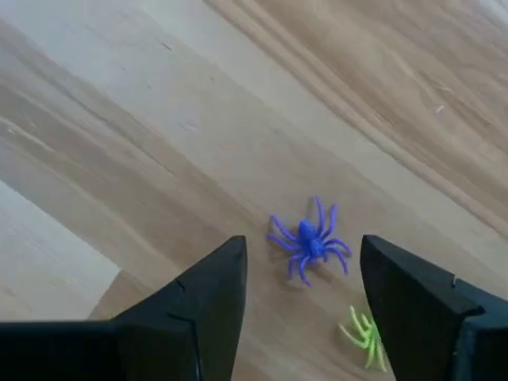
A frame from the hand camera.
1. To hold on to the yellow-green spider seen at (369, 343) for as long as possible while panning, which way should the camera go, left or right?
right
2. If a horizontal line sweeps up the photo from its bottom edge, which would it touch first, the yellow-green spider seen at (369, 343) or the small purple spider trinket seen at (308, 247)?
the yellow-green spider
